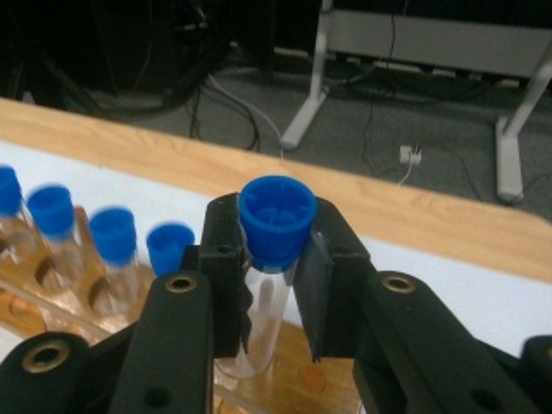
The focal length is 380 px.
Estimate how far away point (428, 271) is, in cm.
26.5
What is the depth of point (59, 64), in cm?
146.4
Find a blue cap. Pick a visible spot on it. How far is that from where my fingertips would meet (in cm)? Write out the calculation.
Where the fingertips would meet: pixel (260, 228), depth ≈ 11.2 cm
Blue cap: pixel (278, 202), depth ≈ 9.0 cm
Forward = object depth - fingertip depth = 9.0 - 11.2 = -2.2 cm
Right of the fingertips ≈ 0.3 cm
Down from the fingertips ≈ -0.7 cm
Straight-line distance = √(forward² + right² + down²) = √((-2.2)² + 0.3² + (-0.7)²) = 2.3 cm
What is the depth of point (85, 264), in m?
0.170
